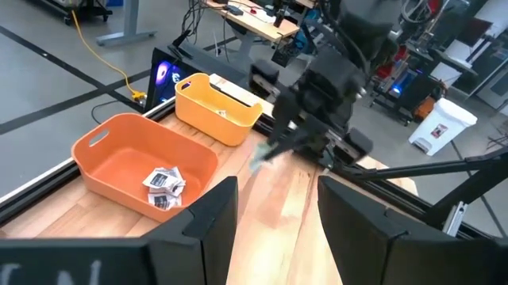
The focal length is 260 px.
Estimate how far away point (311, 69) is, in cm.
28.1
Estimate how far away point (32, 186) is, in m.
0.369
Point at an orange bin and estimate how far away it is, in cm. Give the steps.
Position in the image: (138, 146)
Edges: (122, 203), (160, 125)
Apparent size = √((160 − 122)² + (203 − 125)²) = 87 px
Physical size ≈ 15.2 cm
Depth = focal length × physical size ÷ apparent size = 260 × 15.2 ÷ 87 = 45.4 cm
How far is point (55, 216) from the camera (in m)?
0.366
